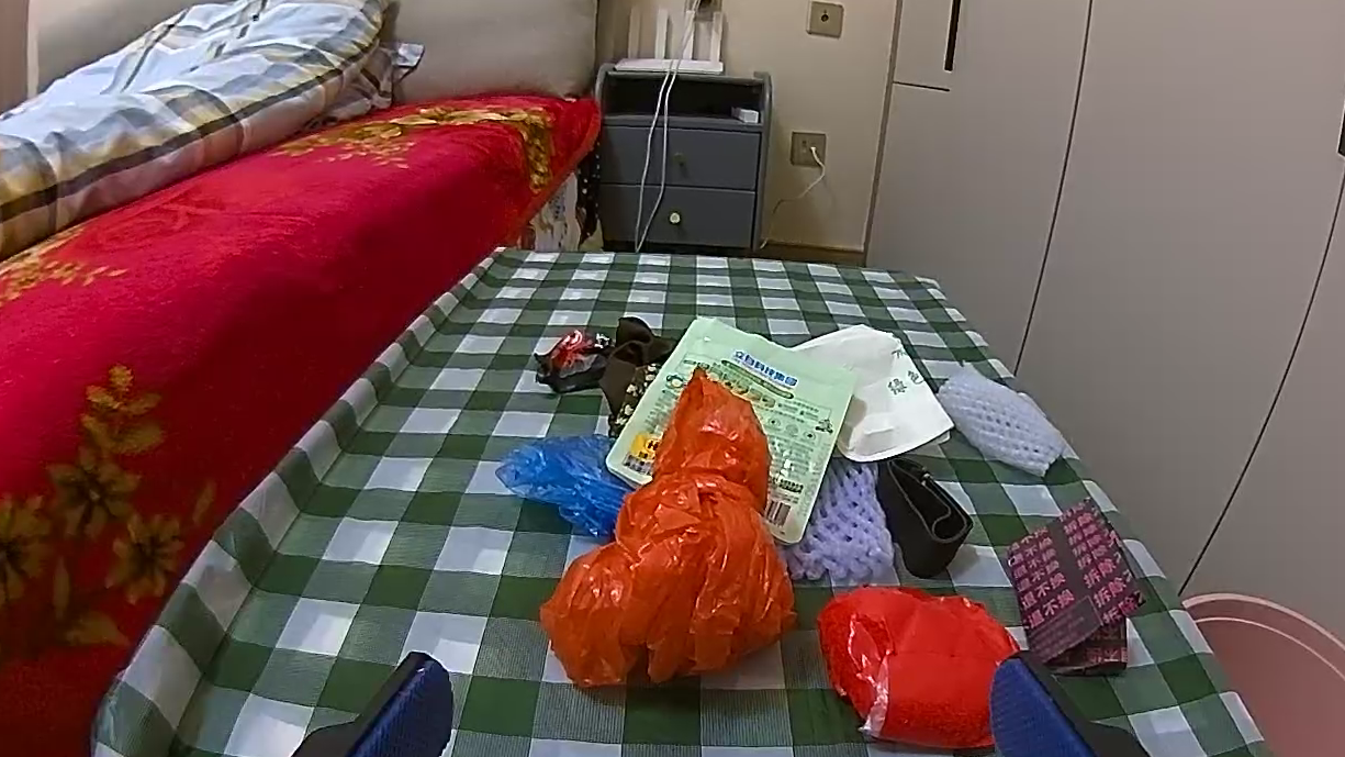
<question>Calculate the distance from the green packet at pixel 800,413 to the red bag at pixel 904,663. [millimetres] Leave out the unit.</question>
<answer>158</answer>
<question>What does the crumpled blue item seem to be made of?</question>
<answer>It seems to be made of thin plastic.</answer>
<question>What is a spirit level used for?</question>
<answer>It is used to check whether a surface is level or upright.</answer>
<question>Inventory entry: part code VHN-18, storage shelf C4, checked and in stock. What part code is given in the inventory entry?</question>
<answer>The part code is VHN-18.</answer>
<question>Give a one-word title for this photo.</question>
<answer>Clutter</answer>
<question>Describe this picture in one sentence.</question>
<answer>Bags, wrappers and other small items are spread over a checked cloth in a bedroom, beside a bed with a red floral cover.</answer>
